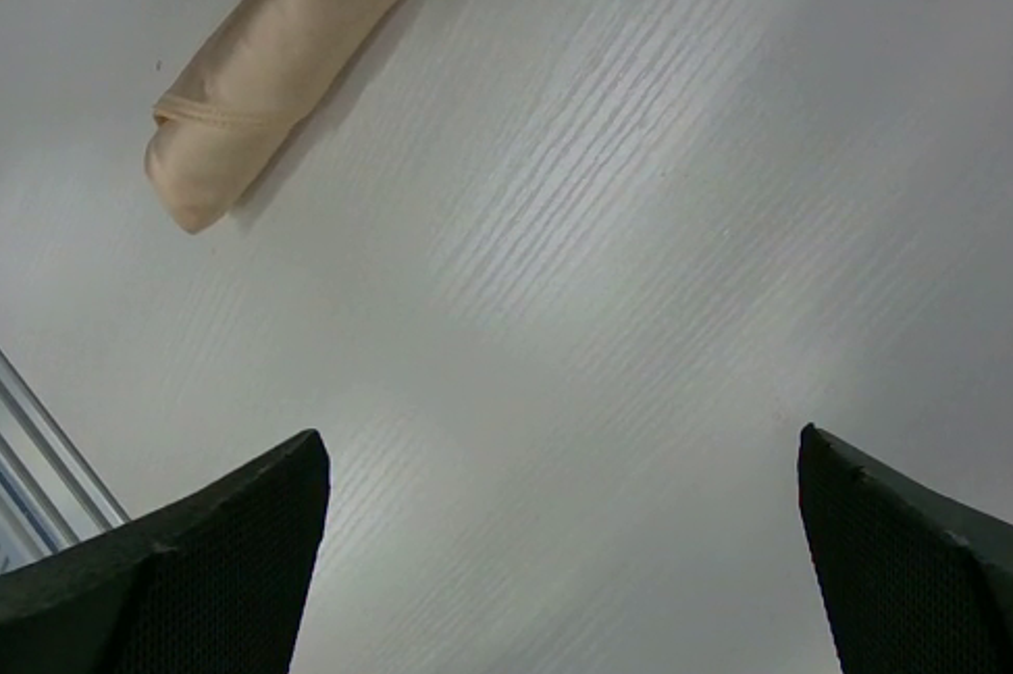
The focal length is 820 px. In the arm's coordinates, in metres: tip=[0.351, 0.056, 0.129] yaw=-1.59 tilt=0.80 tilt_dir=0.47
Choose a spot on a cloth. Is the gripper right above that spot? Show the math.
Cloth: at (271, 61)
Where the gripper would land: (730, 336)
Gap right in the image ≈ -0.162 m
Gap up in the image ≈ 0.092 m
Image right, in the arm's axes = (cos(yaw), sin(yaw)) = (cos(-1.59), sin(-1.59)) = (-0.019, -1.000)
Image up, in the arm's axes = (-sin(yaw), cos(yaw)) = (1.000, -0.019)
Move = gap right × image right + gap up × image up = -0.162 × (-0.019, -1.000) + 0.092 × (1.000, -0.019) = (0.095, 0.160) m
Target = tip + move = (0.351, 0.056) + (0.095, 0.160) = (0.446, 0.216) m
Length of the move = √(0.095² + 0.160²) = 0.186 m
Lined up (within 0.02 m)? 0.186 ≥ 0.02, so no
